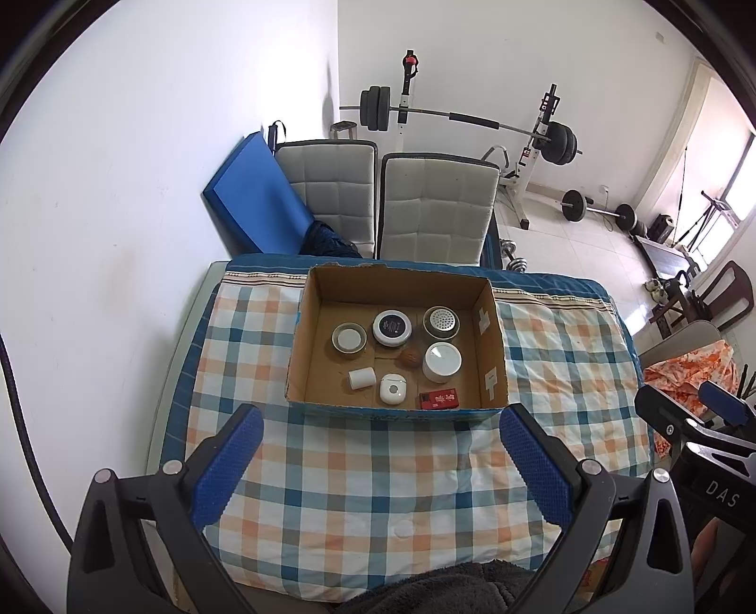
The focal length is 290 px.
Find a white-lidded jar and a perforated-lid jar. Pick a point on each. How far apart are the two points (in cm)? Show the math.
White-lidded jar: at (442, 360), depth ≈ 50.8 cm
Perforated-lid jar: at (441, 321), depth ≈ 52.6 cm
Offset across the image ≈ 6.9 cm
Depth offset = 52.6 − 50.8 = 1.8 cm
Distance = √(offset across the image² + depth offset²) = √(6.9² + 1.8²) = 7.1 cm
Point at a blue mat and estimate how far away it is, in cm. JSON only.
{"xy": [255, 203], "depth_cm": 75.8}
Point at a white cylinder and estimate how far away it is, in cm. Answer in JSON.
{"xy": [362, 379], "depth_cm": 49.6}
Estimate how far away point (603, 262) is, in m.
1.832
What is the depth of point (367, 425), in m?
0.479
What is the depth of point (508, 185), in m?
2.118
